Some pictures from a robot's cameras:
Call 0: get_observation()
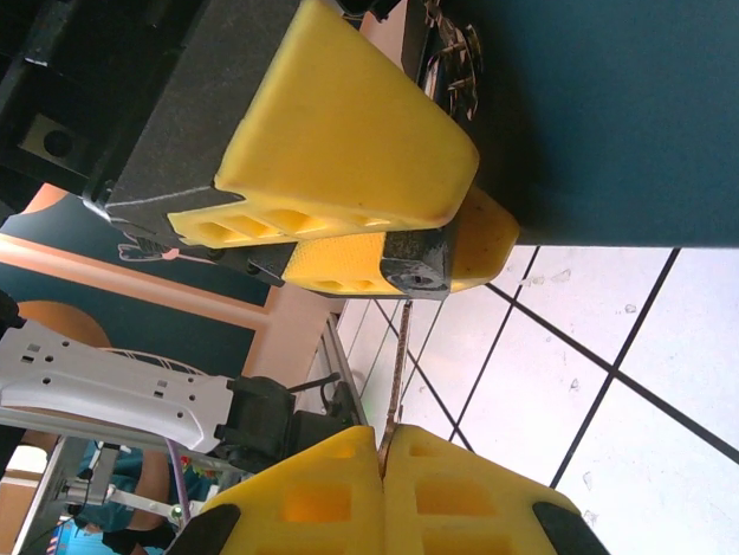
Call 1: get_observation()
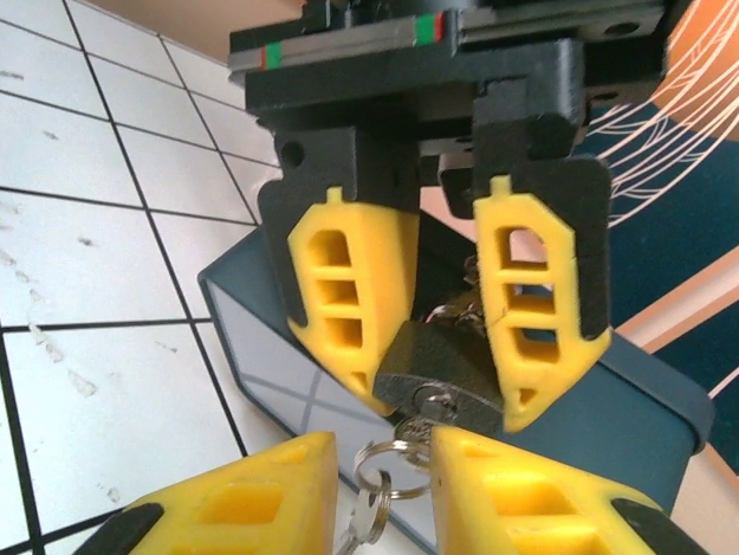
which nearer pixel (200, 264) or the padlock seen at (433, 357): padlock seen at (433, 357)
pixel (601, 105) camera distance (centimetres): 11.7
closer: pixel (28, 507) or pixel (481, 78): pixel (481, 78)
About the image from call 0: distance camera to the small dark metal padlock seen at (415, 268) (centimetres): 8.5
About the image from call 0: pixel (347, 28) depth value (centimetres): 7.3
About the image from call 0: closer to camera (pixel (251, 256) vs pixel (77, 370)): pixel (251, 256)
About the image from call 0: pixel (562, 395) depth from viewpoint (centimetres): 24.9
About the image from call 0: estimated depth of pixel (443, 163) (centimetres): 7.4
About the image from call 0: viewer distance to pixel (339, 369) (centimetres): 63.3
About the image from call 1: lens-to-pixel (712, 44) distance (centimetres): 49.6
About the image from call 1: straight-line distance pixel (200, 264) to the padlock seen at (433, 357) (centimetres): 26.0
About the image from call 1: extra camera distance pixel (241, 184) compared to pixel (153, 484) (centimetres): 22.6
